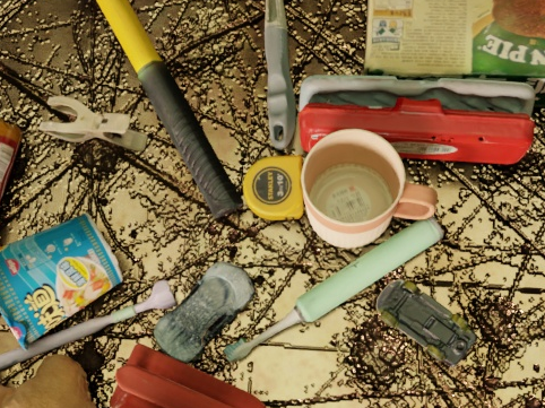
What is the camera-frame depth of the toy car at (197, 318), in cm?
93.7
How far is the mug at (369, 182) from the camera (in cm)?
89.7
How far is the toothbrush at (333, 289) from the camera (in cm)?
92.9
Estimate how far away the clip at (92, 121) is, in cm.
97.4
